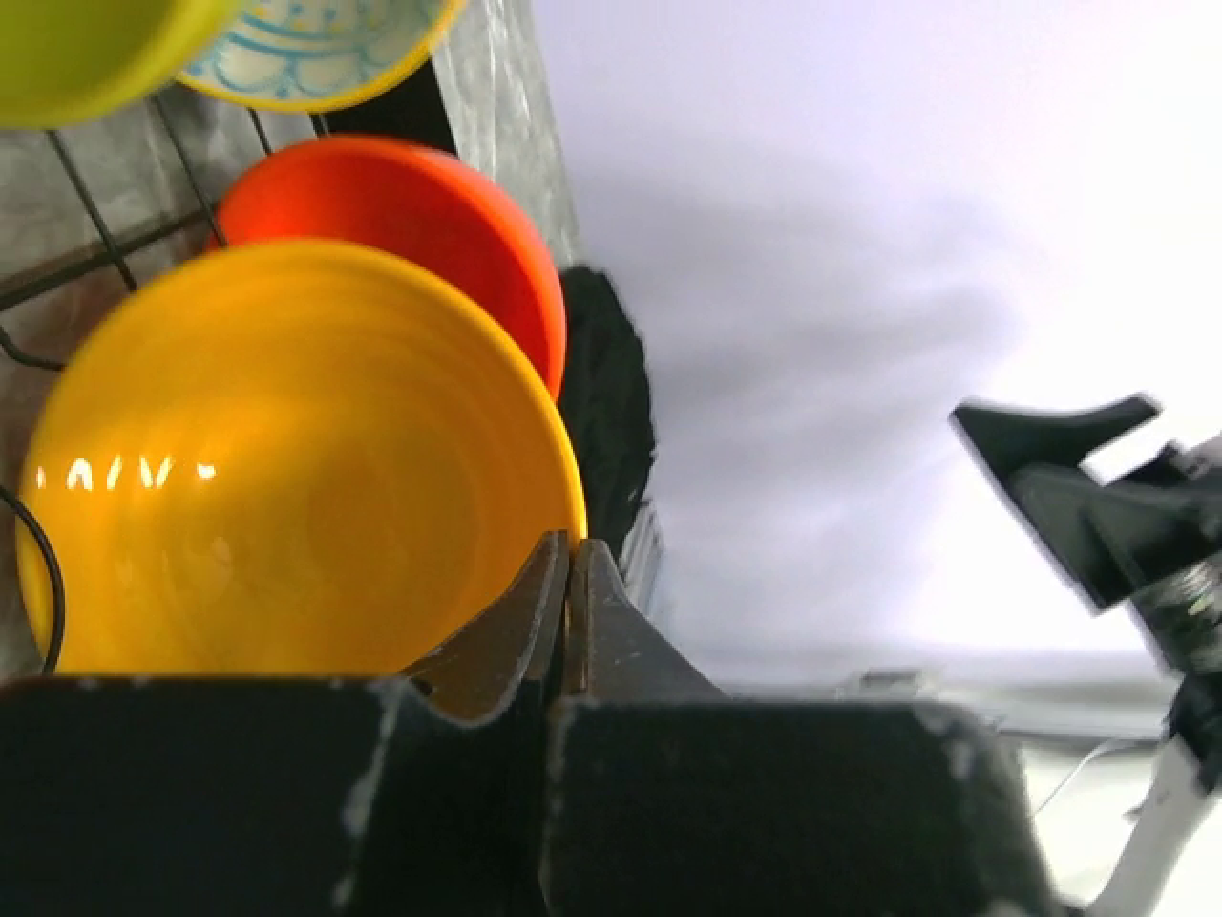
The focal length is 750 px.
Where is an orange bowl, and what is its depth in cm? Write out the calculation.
Position in the image: (401, 199)
Edges: (262, 163), (562, 305)
Size in the image = √((562 - 262)² + (305 - 163)²) = 332 px
True size ≈ 8.8 cm
Distance = focal length · true size / size in the image = 750 · 8.8 / 332 = 19.9 cm
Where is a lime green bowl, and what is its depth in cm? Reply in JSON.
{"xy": [79, 58], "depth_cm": 12.3}
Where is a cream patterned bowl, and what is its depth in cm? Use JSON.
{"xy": [294, 56], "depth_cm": 19.8}
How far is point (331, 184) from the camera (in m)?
0.207
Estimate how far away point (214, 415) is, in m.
0.179
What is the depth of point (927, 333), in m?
0.638
